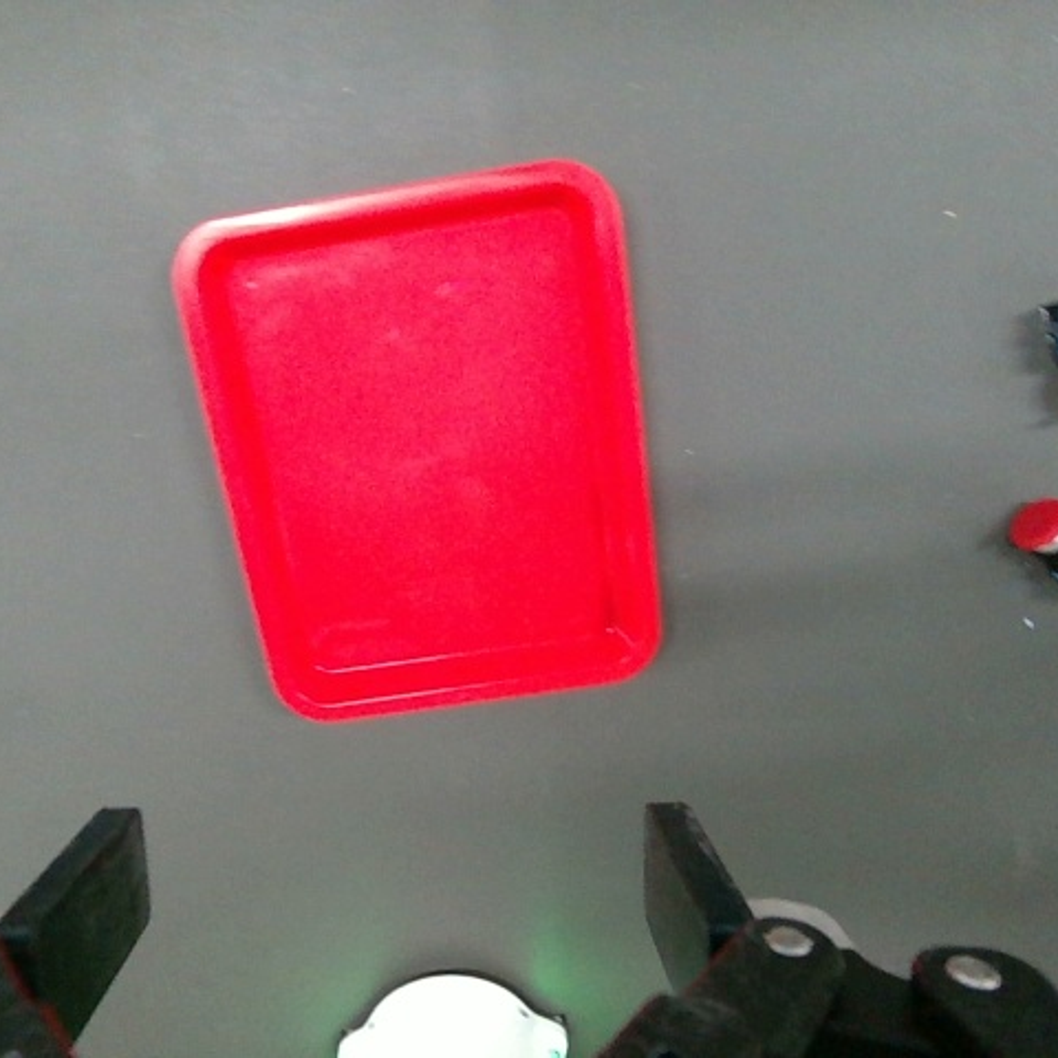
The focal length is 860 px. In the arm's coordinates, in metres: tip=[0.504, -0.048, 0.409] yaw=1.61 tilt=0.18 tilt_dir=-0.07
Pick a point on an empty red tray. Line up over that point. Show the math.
Empty red tray: at (422, 441)
Spot straight below the gripper: (448, 463)
Offset right in the image ≈ -0.016 m
Offset up in the image ≈ 0.015 m
Image right, in the arm's axes = (cos(yaw), sin(yaw)) = (cos(1.61), sin(1.61)) = (-0.039, 0.999)
Image up, in the arm's axes = (-sin(yaw), cos(yaw)) = (-0.999, -0.039)
Move = offset right · image right + offset up · image up = -0.016 · (-0.039, 0.999) + 0.015 · (-0.999, -0.039) = (-0.014, -0.017) m
New position = tip + move = (0.504, -0.048) + (-0.014, -0.017) = (0.490, -0.065) m
Distance to move = √((-0.014)² + (-0.017)²) = 0.022 m
Lined up before moving (within 0.02 m)? 0.022 ≥ 0.02, so no
